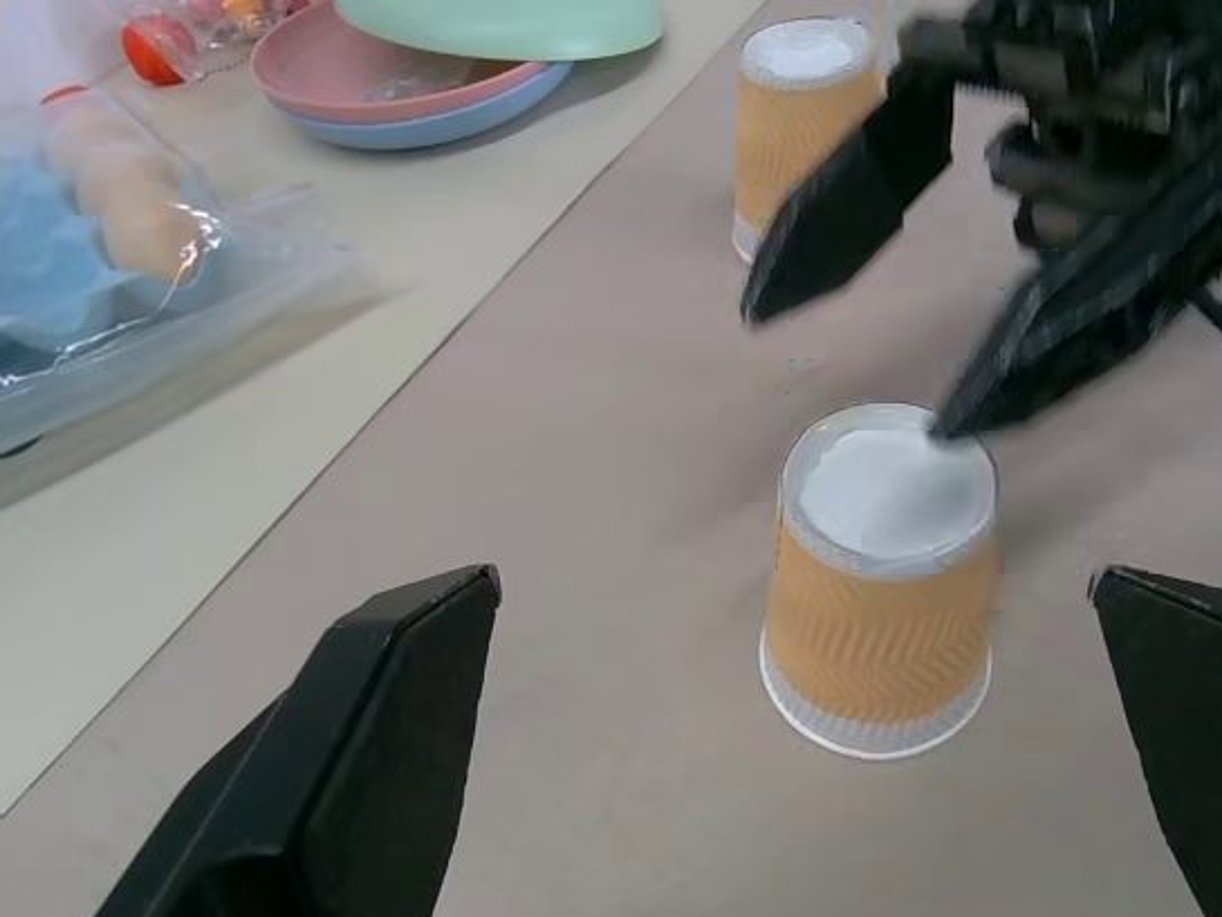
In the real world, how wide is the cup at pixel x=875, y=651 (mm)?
Best guess: 54 millimetres.
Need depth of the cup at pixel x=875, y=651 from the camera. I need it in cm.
Somewhere near 21.6 centimetres.
